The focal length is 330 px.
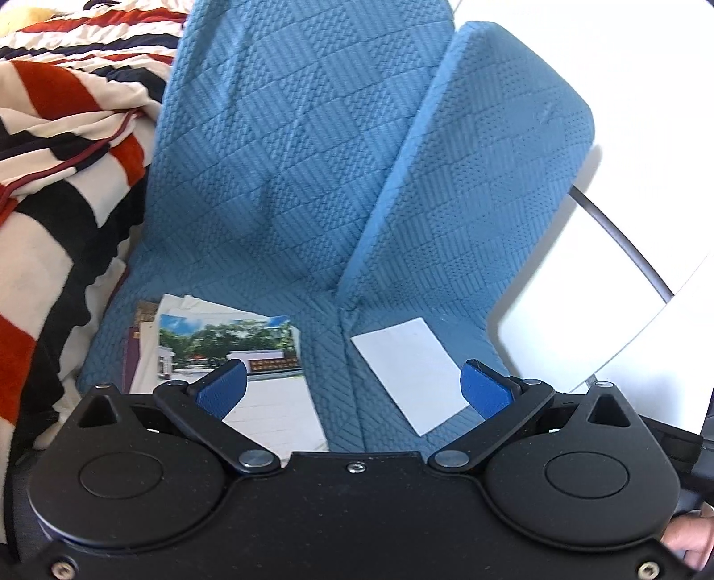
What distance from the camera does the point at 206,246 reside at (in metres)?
0.500

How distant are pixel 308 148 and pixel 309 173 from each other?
0.123 ft

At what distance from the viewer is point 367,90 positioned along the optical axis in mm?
405

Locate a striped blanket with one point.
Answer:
(58, 147)

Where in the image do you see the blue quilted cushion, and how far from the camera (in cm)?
(277, 179), 46.2 cm

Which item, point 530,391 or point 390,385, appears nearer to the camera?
point 530,391

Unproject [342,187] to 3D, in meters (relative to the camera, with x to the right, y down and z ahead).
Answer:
(-0.020, -0.142, 0.486)

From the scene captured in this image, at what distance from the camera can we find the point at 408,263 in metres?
0.563

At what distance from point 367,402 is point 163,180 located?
1.446ft

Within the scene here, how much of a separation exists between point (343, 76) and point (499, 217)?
0.350 m

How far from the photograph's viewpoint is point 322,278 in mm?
574

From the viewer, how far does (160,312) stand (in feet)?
1.219

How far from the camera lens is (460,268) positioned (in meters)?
0.600

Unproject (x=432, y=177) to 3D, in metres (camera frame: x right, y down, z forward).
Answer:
(0.111, -0.154, 0.463)

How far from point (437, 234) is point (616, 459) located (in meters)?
0.510

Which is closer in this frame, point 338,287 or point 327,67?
point 327,67

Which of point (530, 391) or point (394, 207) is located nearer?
point (530, 391)

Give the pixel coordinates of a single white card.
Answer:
[411, 375]

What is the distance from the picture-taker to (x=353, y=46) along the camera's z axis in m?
0.362

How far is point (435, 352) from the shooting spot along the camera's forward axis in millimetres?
580
